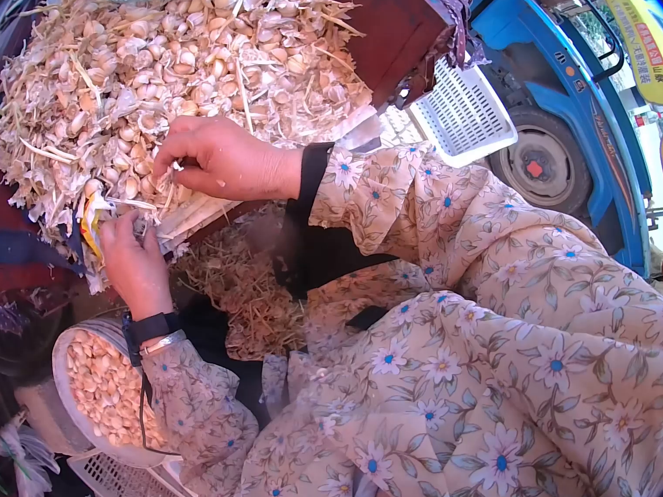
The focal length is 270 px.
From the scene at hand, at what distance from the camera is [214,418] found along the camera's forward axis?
0.22 meters

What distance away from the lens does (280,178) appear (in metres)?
0.22

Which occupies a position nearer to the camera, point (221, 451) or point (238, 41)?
point (221, 451)

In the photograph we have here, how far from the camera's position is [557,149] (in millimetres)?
651

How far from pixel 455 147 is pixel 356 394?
97.6 cm

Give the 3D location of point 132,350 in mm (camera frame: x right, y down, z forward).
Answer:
(-231, 118, 231)

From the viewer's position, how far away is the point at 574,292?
0.320 feet

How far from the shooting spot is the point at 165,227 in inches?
11.82

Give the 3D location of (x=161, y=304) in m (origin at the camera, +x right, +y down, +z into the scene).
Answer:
(-0.174, 0.057, 0.232)

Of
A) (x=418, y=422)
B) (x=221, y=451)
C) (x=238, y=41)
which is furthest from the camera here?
(x=238, y=41)

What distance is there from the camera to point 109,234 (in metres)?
0.22

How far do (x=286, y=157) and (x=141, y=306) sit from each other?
0.690ft

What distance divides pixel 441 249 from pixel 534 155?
34.86 inches

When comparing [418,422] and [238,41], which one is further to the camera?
[238,41]

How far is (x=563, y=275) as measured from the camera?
10.7 centimetres

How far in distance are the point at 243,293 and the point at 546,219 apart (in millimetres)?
576

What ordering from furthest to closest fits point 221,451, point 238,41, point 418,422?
point 238,41, point 221,451, point 418,422

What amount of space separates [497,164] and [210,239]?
108.9 centimetres

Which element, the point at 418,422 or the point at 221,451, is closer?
the point at 418,422

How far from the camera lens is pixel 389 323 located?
0.700 ft

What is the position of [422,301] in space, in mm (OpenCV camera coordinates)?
(71, 41, 198)

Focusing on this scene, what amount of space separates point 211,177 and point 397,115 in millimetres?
560

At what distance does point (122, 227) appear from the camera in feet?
0.74
